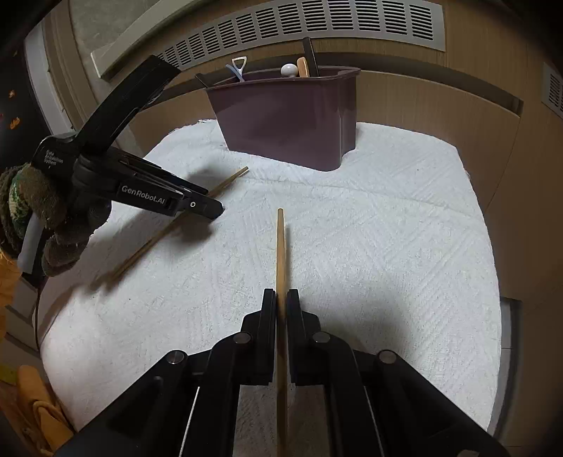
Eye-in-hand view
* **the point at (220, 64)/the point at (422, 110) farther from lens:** point at (220, 64)
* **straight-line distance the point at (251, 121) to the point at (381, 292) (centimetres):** 22.4
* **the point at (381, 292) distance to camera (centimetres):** 13.1
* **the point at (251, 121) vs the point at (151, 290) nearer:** point at (151, 290)
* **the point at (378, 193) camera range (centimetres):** 18.8
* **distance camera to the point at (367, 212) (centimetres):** 17.6
